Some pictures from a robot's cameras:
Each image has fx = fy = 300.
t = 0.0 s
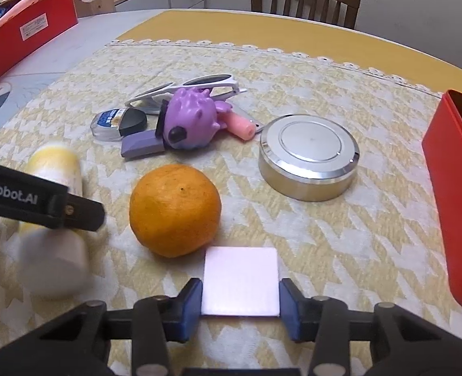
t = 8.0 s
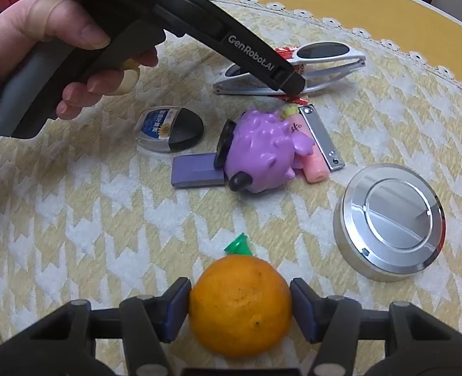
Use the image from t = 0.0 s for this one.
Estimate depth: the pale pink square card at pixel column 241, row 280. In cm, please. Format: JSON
{"estimate_cm": 14.4}
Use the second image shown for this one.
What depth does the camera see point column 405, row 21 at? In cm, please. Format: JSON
{"estimate_cm": 29.4}
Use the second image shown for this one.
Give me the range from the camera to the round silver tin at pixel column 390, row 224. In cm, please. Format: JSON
{"estimate_cm": 15.9}
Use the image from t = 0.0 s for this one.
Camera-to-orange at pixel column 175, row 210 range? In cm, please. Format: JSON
{"estimate_cm": 14.6}
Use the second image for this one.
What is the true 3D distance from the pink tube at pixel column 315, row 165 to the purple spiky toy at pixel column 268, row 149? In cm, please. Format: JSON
{"estimate_cm": 4.2}
